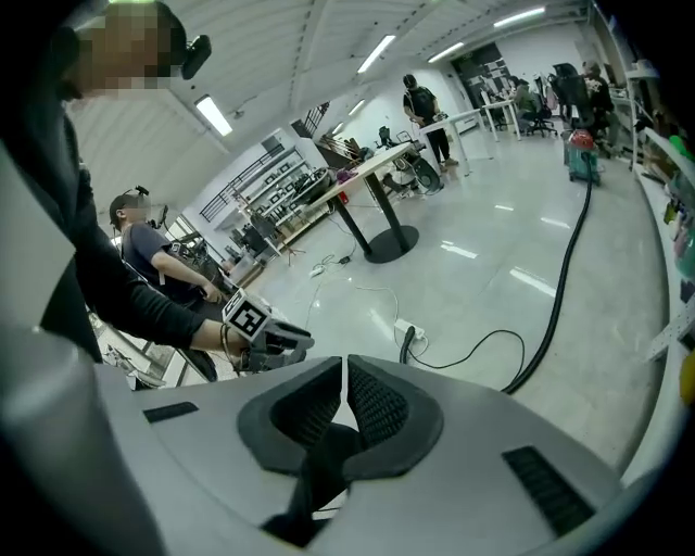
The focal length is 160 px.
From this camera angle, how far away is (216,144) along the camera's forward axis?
2.278 metres

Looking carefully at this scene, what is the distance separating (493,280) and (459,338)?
40.7cm

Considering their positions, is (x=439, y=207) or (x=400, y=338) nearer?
(x=400, y=338)

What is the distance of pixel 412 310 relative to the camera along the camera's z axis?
96.9cm

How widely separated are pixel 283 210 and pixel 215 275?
230.1 cm

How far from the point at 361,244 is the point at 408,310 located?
86.3 cm

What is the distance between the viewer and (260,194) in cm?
343.8

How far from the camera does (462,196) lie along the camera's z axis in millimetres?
1480

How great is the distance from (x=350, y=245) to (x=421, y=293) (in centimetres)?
126.6

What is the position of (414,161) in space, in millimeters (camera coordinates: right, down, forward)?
(929, -1526, 1844)

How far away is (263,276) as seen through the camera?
3.550 metres

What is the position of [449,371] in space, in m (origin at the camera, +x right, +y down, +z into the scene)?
(0.478, 0.443, 0.617)

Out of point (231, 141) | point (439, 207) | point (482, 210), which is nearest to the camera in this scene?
point (482, 210)

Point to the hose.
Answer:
(564, 283)

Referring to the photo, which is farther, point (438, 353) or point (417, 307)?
point (417, 307)

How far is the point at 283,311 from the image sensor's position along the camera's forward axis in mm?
1882

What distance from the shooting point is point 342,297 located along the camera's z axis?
4.768ft

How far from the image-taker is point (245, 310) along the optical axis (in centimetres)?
28.2
